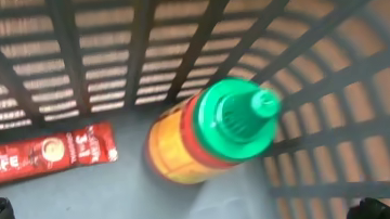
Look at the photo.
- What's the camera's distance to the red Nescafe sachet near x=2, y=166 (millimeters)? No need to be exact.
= 255
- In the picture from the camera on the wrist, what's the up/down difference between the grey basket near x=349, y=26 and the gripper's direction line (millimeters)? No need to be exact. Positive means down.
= -23
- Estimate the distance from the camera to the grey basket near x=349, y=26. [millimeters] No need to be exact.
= 180
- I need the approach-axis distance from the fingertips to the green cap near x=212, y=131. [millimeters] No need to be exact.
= 67
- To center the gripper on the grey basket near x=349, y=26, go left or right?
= right
